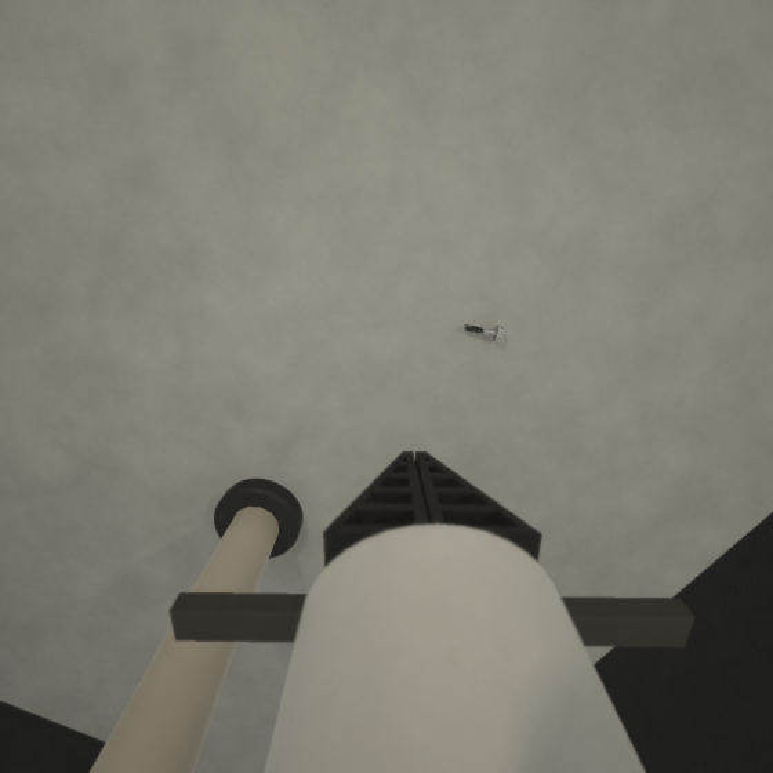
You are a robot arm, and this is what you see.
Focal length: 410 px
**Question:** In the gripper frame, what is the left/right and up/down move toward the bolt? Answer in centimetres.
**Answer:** 7.7 right, then 0.7 up

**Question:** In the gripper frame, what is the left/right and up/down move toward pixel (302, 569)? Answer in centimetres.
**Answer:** 10.6 left, then 27.1 down

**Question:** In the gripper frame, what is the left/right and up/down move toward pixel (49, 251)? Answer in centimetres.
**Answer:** 30.5 left, then 7.3 up

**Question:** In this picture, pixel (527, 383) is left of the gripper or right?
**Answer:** right

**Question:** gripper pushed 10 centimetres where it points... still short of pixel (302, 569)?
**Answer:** yes

